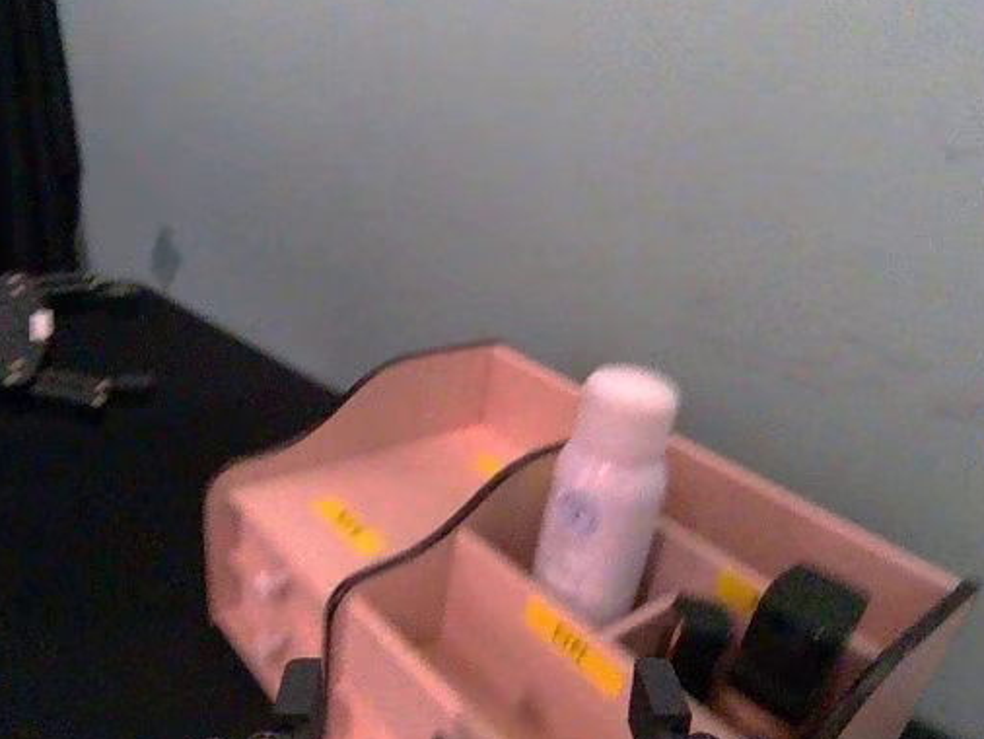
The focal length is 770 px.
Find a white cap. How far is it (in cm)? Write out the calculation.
Position in the image: (627, 411)
Edges: (580, 401), (671, 423)
Size in pixels = sqrt((671 - 580)^2 + (423 - 401)^2) = 94 px
True size: about 3.4 cm
Distance = focal length * true size / size in pixels = 770 * 3.4 / 94 = 27.9 cm
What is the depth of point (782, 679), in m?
0.25
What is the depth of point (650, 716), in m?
0.15
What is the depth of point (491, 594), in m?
0.33
